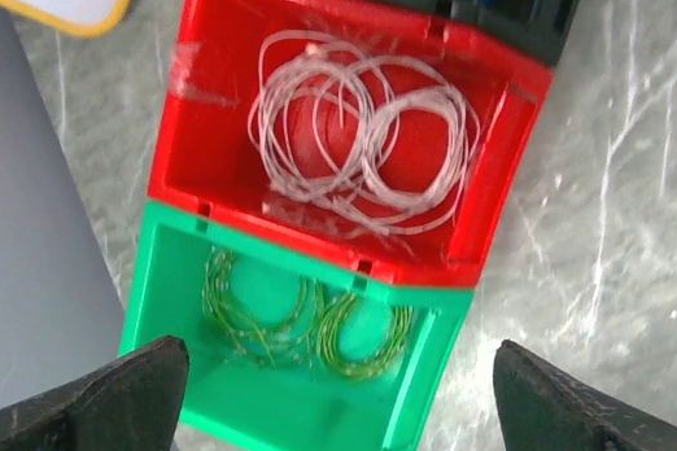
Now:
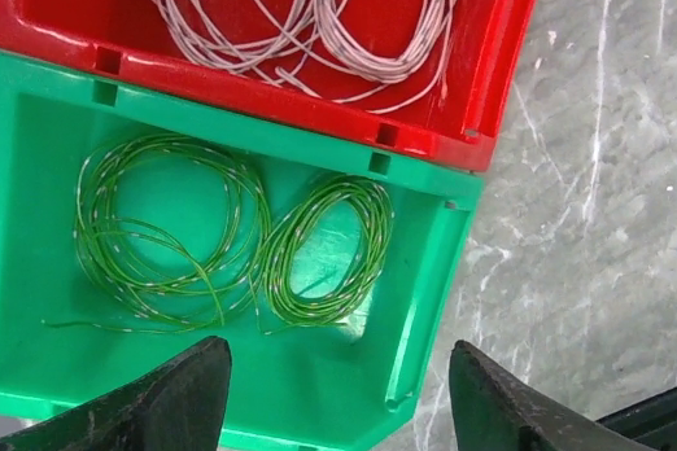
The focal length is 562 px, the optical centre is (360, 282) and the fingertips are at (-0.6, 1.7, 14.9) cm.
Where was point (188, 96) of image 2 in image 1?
[247, 233]
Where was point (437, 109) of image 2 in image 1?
[450, 234]
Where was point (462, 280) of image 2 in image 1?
[473, 364]
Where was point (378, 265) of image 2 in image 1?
[399, 344]
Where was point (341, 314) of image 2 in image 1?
[371, 375]
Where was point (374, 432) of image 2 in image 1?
out of view
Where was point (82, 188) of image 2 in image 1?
[209, 264]
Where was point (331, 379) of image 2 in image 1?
[352, 421]
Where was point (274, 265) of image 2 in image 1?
[324, 333]
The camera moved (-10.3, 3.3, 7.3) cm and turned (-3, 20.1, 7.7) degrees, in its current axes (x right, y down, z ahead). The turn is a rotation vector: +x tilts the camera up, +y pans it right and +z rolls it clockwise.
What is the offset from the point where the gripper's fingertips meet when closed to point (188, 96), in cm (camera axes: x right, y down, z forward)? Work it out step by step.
Same point in image 1: (247, 233)
Lens distortion: small
With the camera's turn undone = (247, 233) rotated by (3, -20.1, -7.7) degrees = (6, 226)
Shift in x = 6 - 188 = -182 px
Pixels from centre = 6 - 360 = -354 px
Depth = (focal length * move right - pixels from centre * move ahead) / shift = (562 * (-10.3) - (-354) * 7.3) / (-182) = (-5788.6 - (-2584.2)) / (-182) = -3204.4 / (-182) = 17.6 cm
Right of the camera = (x - centre x) * depth / focal length = (188 - 360) * 17.6 / 562 = -5.4 cm
Down from the camera = (y - centre y) * depth / focal length = (96 - 282) * 17.6 / 562 = -5.8 cm
From the fingertips = (right, down, depth) - fingertips = (-5.4, -5.8, 17.6) - (-0.6, 1.7, 14.9) = (-4.8, -7.5, 2.7) cm
Between the fingers? no
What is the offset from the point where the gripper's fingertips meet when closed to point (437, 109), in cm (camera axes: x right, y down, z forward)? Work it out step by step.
Same point in image 1: (450, 234)
Lens distortion: small
With the camera's turn undone = (450, 234) rotated by (3, -20.1, -7.7) degrees = (242, 205)
Shift in x = 242 - 437 = -195 px
Pixels from centre = 242 - 360 = -118 px
Depth = (focal length * move right - pixels from centre * move ahead) / shift = (562 * (-10.3) - (-118) * 7.3) / (-195) = (-5788.6 - (-861.4)) / (-195) = -4927.2 / (-195) = 25.3 cm
Right of the camera = (x - centre x) * depth / focal length = (437 - 360) * 25.3 / 562 = 3.5 cm
Down from the camera = (y - centre y) * depth / focal length = (109 - 282) * 25.3 / 562 = -7.8 cm
From the fingertips = (right, down, depth) - fingertips = (3.5, -7.8, 25.3) - (-0.6, 1.7, 14.9) = (4.1, -9.5, 10.4) cm
Between the fingers? no
